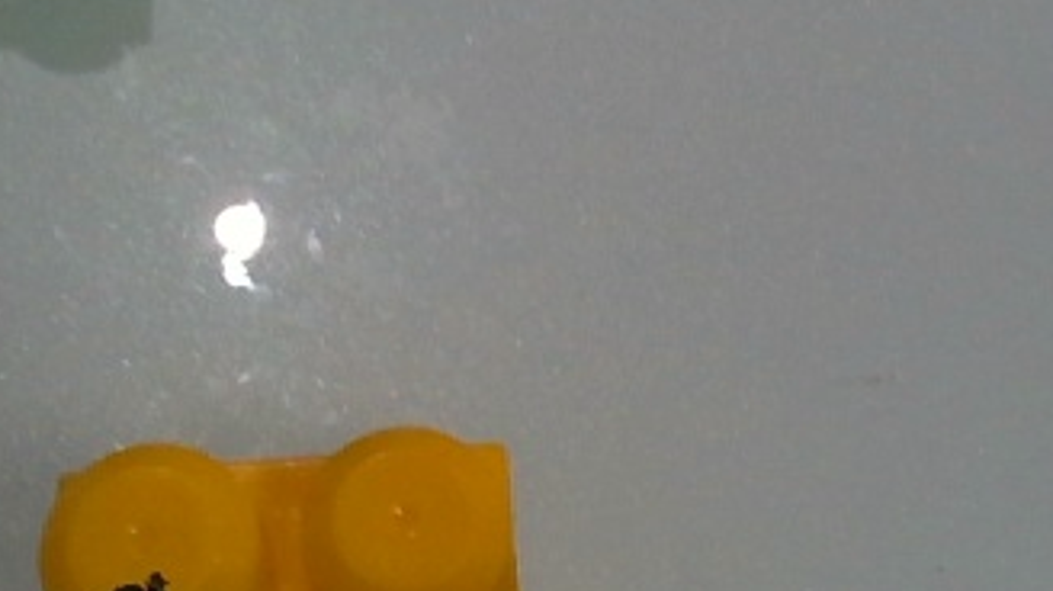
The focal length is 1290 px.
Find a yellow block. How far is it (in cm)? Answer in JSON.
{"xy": [287, 566], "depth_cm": 16.8}
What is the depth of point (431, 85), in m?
0.26
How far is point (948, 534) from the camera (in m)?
0.23
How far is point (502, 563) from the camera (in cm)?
16.2
